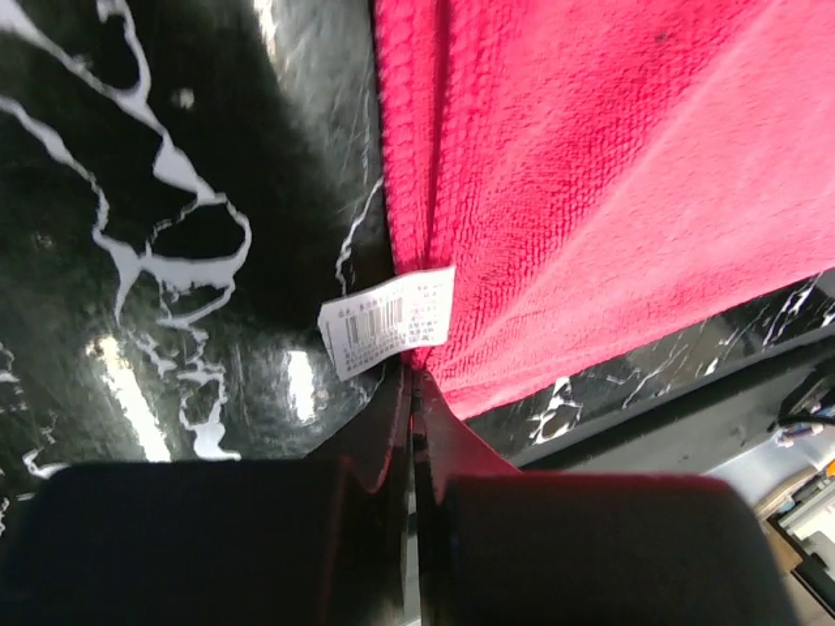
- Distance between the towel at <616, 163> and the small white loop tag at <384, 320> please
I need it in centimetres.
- It's about 6.8 centimetres.
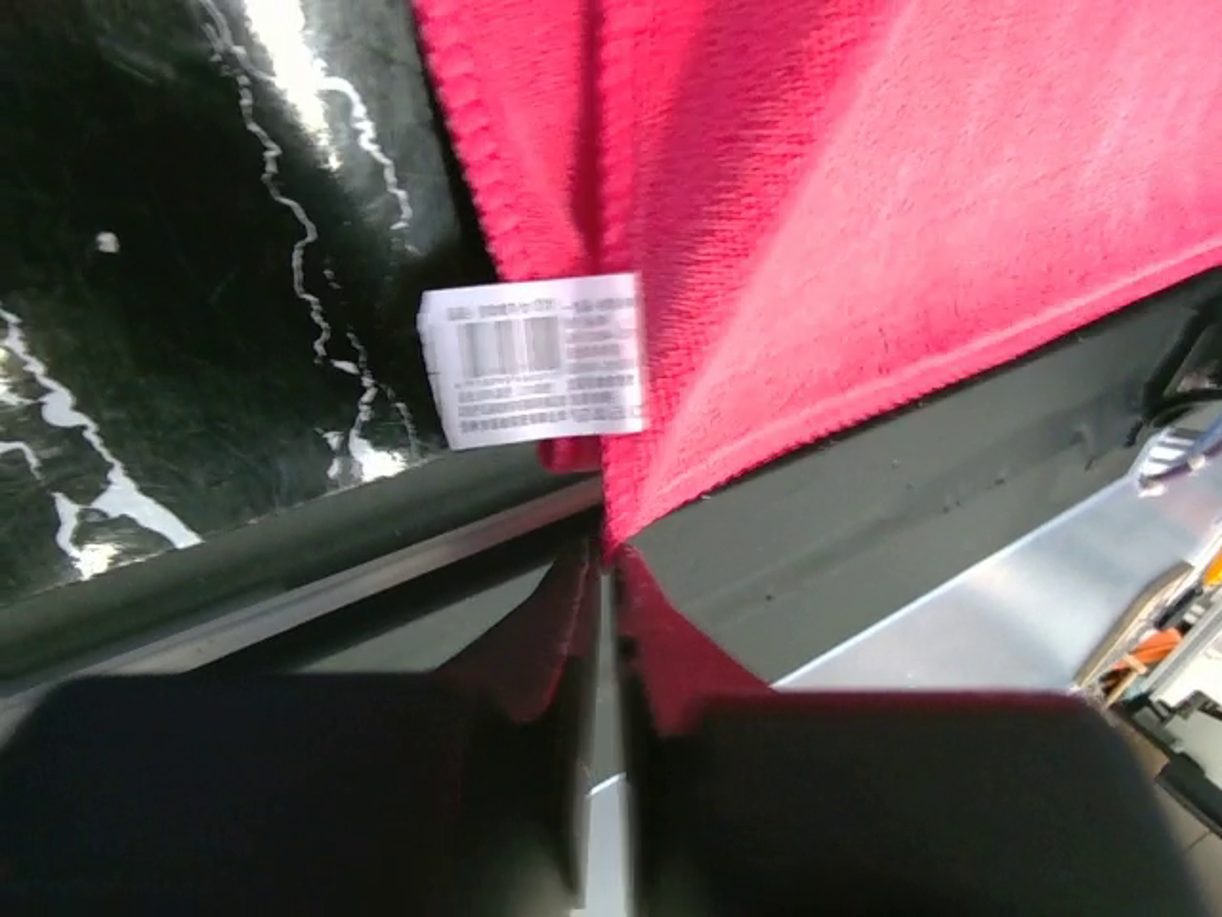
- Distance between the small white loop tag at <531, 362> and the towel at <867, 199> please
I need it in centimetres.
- It's about 8.0 centimetres.
